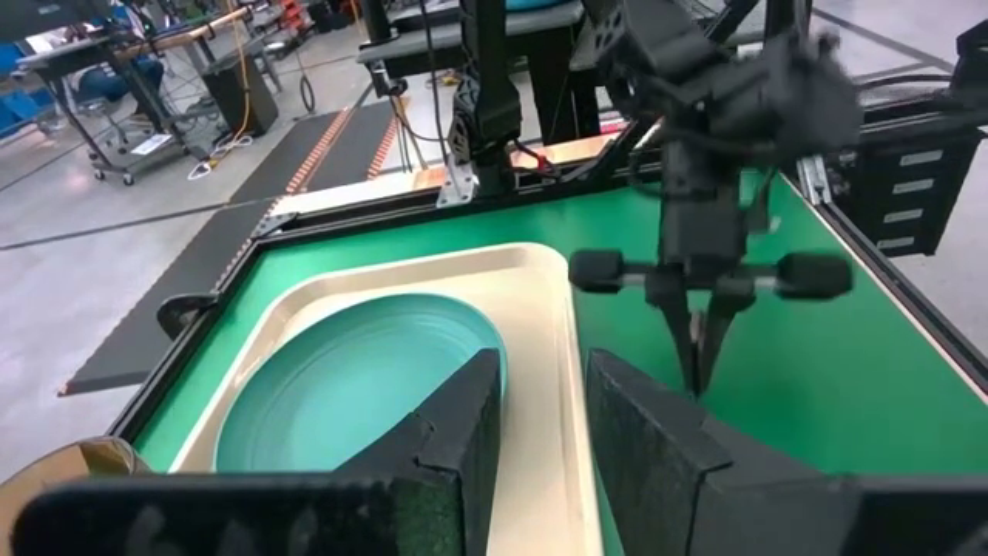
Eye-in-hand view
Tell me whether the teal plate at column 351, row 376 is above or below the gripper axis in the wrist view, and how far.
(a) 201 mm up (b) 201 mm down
b
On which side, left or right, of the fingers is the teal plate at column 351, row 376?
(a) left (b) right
a
